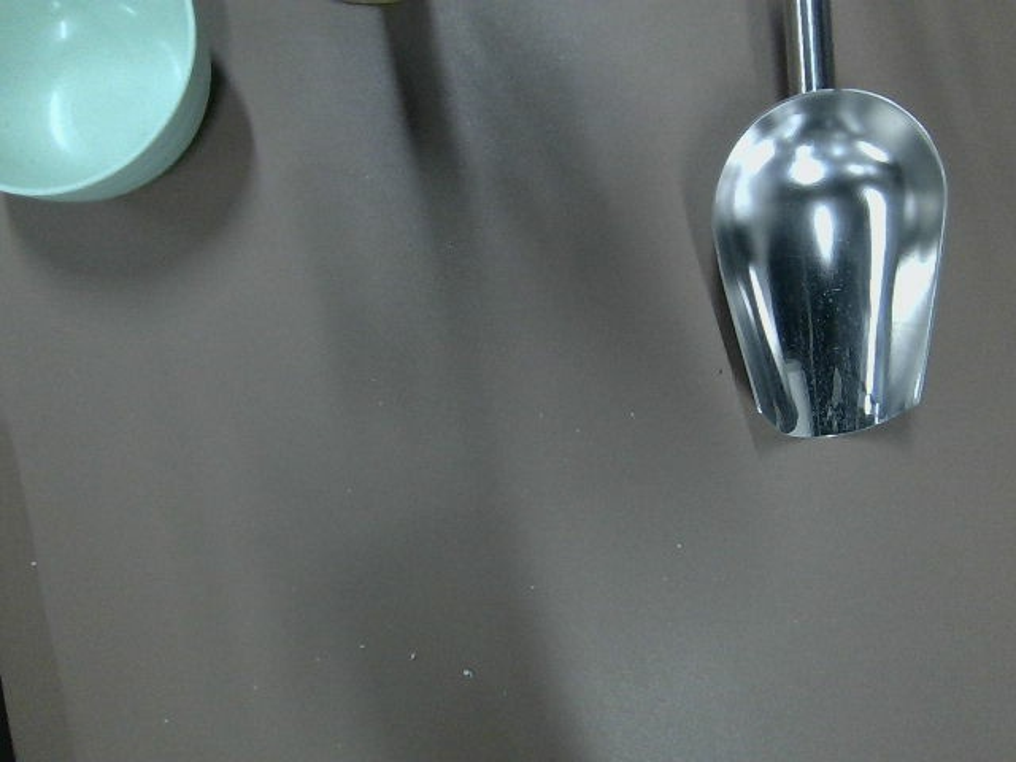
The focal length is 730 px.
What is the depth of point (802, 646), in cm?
32.9
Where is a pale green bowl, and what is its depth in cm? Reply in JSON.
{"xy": [80, 81], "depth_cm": 37.4}
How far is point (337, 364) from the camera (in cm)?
35.8
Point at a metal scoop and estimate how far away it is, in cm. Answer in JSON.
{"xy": [829, 262], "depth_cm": 31.2}
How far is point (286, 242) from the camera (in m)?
0.37
